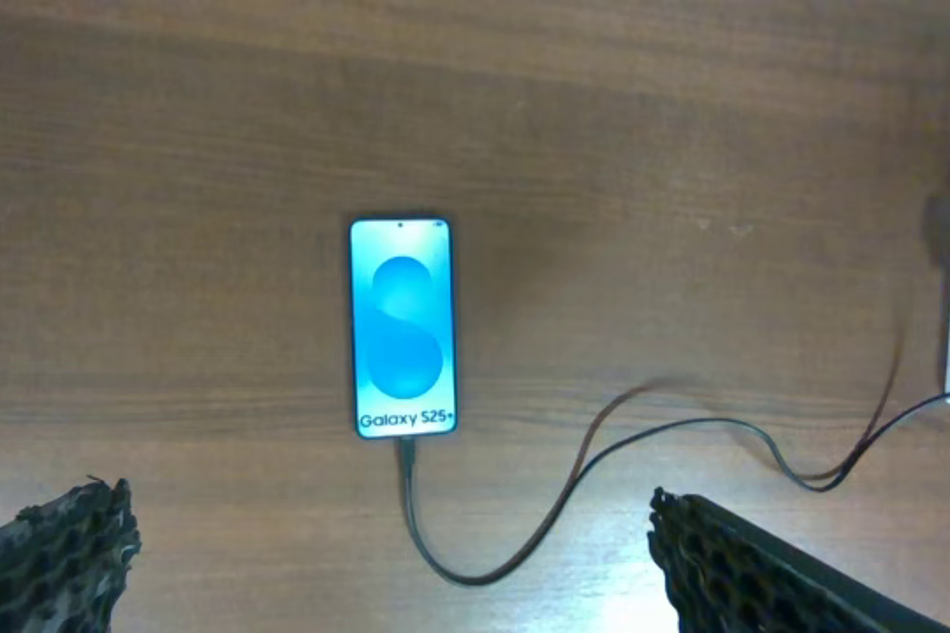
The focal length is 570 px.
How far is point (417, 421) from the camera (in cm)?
41.9
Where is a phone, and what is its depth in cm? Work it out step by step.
Position in the image: (401, 289)
Edge pixels: (400, 219), (407, 435)
Apparent span = √((407 − 400)² + (435 − 219)²) = 216 px
Physical span ≈ 15.7 cm
Depth = focal length × physical span ÷ apparent span = 570 × 15.7 ÷ 216 = 41.4 cm
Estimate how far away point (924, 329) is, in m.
0.516
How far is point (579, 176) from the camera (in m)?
0.449
